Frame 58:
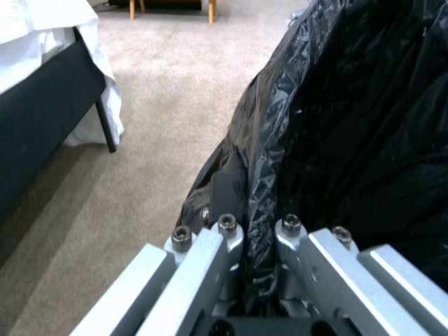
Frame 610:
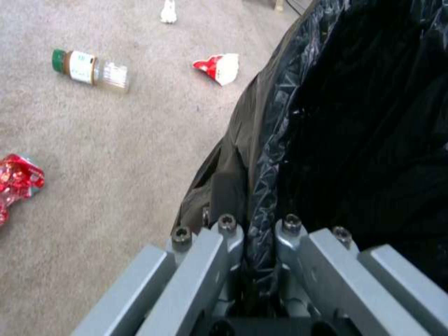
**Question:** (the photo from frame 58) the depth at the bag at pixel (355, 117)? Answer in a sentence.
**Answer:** Seen from the camera, the bag at pixel (355, 117) lies at a depth of 17.9 cm.

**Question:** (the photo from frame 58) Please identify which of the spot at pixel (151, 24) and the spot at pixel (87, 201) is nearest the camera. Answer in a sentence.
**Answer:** Depth-wise, of the spot at pixel (151, 24) and the spot at pixel (87, 201), the nearer is the spot at pixel (87, 201).

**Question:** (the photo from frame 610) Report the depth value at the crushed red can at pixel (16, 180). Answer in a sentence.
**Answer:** Measured from the camera, the crushed red can at pixel (16, 180) is 37.8 cm away.

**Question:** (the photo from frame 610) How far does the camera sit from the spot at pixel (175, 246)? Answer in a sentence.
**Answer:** The picture puts the spot at pixel (175, 246) at a depth of 9.4 cm.

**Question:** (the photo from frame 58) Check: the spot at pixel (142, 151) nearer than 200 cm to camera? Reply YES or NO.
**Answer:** YES

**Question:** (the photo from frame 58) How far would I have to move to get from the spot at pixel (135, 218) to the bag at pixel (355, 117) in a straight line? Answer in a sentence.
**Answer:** The straight-line distance between the spot at pixel (135, 218) and the bag at pixel (355, 117) is 66.4 cm.

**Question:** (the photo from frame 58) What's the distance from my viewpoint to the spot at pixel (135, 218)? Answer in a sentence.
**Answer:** The distance from the camera to the spot at pixel (135, 218) is 70.7 cm.

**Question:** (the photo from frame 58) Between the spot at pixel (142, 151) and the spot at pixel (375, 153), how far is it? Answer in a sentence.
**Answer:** The segment joining the spot at pixel (375, 153) and the spot at pixel (142, 151) has a length of 83.7 cm.

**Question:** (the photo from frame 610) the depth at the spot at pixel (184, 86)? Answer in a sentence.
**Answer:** Along the camera's viewing axis, the spot at pixel (184, 86) is 70.1 cm out.

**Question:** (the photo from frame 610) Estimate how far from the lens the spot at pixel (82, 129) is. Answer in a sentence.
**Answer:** From where the picture was taken, the spot at pixel (82, 129) is about 50.6 cm away.

